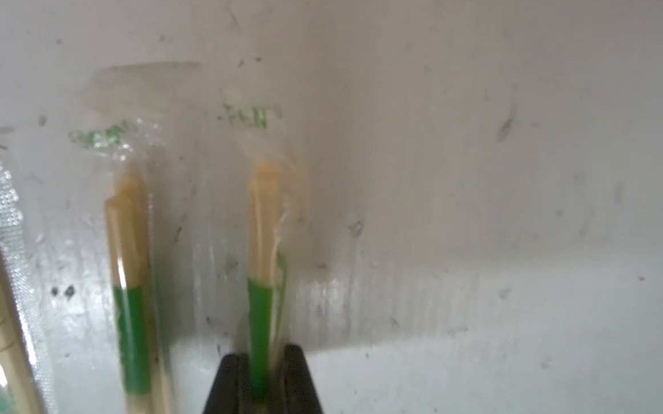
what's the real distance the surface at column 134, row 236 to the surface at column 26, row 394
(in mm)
51 millimeters
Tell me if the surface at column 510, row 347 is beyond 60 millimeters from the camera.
yes
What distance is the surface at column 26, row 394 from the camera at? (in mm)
87 millimeters
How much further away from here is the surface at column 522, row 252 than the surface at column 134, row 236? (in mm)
38 millimeters
